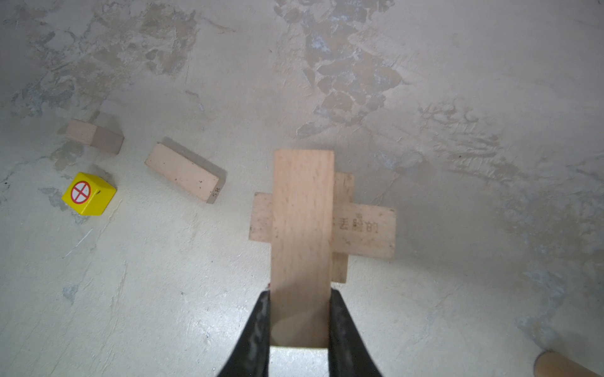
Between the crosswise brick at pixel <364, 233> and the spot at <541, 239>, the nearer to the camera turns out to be the crosswise brick at pixel <364, 233>.
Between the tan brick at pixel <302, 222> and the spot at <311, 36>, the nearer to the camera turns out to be the tan brick at pixel <302, 222>.
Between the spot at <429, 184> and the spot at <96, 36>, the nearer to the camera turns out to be the spot at <429, 184>.
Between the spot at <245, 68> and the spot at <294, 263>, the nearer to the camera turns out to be the spot at <294, 263>.
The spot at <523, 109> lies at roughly 19.7 centimetres from the camera.
